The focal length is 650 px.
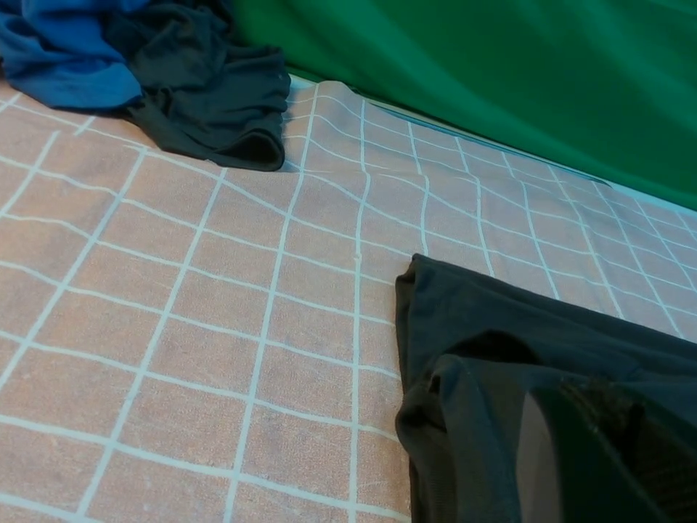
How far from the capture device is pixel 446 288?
0.413 meters

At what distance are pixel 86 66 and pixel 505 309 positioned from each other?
0.354 metres

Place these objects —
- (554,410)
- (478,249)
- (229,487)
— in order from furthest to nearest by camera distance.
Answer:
1. (478,249)
2. (229,487)
3. (554,410)

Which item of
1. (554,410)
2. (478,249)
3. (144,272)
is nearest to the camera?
(554,410)

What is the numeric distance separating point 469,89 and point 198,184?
0.342 meters

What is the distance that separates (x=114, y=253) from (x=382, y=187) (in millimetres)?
232

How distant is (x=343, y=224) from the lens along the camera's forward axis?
45.4 cm

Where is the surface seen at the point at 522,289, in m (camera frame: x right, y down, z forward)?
(0.116, 0.019, 0.441)

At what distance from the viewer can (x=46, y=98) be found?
1.538ft

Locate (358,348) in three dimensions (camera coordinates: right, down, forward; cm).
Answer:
(0.5, 4.7, 35.0)

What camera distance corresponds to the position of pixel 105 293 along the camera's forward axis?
0.329 m

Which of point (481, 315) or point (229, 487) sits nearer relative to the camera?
point (229, 487)

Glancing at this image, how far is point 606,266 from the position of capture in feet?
1.705

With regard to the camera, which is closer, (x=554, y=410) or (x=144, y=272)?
(x=554, y=410)

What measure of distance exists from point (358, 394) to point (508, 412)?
0.072 metres

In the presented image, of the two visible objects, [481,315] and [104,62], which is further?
[104,62]

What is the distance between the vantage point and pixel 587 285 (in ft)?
1.594

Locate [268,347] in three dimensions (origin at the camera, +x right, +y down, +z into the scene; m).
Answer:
(-0.040, 0.044, 0.331)

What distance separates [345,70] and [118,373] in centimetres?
45.5

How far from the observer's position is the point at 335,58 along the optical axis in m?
0.656

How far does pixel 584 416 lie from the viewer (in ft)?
0.335

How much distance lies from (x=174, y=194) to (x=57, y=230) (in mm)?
84

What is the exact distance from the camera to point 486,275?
17.42 inches
